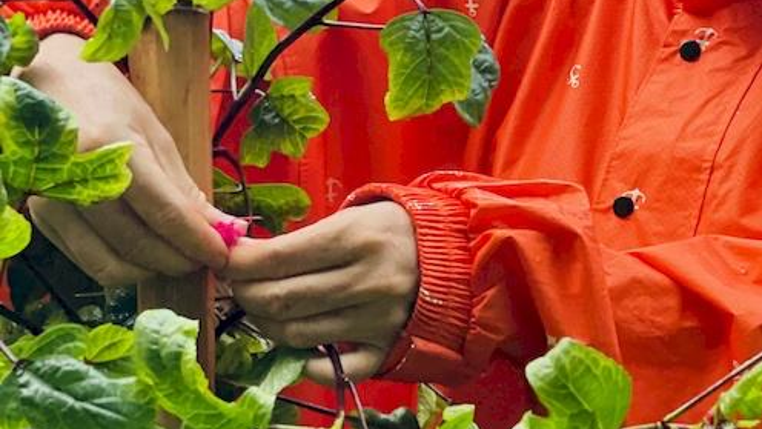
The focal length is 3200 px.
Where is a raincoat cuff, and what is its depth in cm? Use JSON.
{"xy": [435, 280], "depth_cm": 204.6}
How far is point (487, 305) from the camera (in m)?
2.064
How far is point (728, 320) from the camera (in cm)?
211.7
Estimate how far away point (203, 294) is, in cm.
202.5
